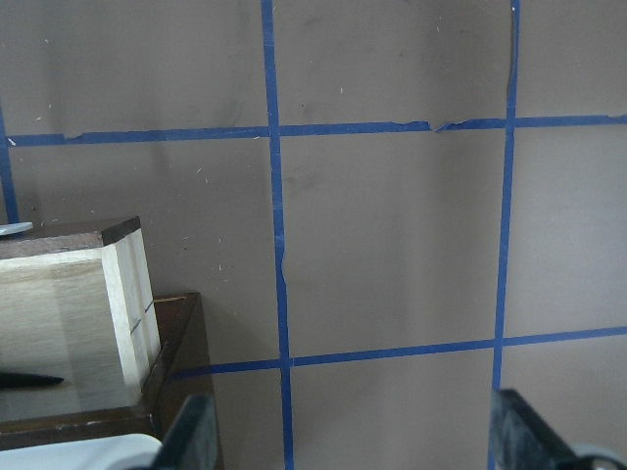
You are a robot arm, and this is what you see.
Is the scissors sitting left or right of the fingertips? left
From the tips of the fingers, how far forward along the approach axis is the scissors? 152 mm
